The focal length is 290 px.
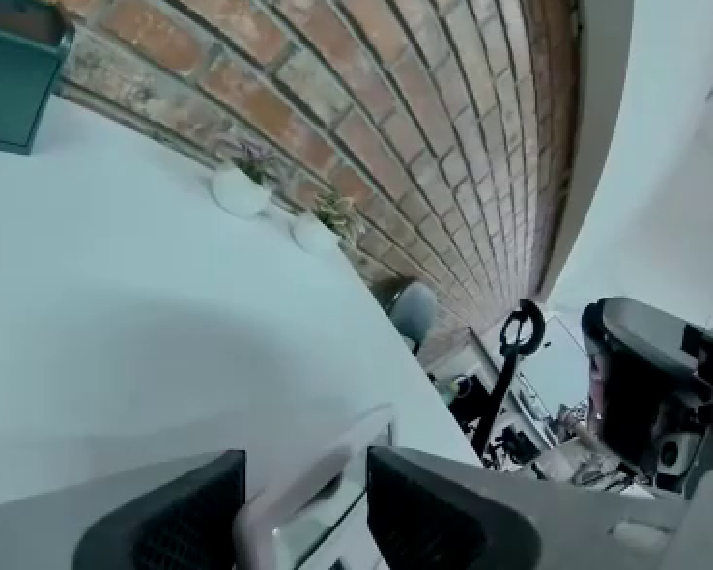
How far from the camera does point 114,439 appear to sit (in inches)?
3.19

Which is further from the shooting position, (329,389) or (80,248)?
(329,389)

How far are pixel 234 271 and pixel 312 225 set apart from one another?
0.485 ft

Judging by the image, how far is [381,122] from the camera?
429 mm

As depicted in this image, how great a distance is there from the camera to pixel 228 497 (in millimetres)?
74

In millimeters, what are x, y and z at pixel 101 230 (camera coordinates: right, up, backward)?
(-154, 36, -137)

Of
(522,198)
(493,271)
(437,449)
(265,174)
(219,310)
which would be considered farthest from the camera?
(493,271)

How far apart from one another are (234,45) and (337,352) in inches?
13.24

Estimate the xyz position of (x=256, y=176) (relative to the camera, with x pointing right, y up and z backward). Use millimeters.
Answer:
(-92, 103, -255)

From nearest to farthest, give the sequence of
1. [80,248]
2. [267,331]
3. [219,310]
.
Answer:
[80,248], [219,310], [267,331]

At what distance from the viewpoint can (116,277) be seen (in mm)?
129

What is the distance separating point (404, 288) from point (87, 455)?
77.2cm

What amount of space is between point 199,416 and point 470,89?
607 millimetres

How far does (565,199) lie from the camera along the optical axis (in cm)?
108.7

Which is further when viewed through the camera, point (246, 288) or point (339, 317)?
point (339, 317)

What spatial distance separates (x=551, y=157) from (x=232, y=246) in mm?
991

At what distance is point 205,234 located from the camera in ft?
0.735

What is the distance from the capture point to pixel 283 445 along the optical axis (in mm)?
145

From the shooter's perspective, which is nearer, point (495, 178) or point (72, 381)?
point (72, 381)

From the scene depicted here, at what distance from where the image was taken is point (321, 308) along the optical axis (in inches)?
11.79

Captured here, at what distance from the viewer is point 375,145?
45.8 centimetres

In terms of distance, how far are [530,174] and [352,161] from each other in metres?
0.670

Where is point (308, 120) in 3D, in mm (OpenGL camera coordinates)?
(-60, 222, -363)
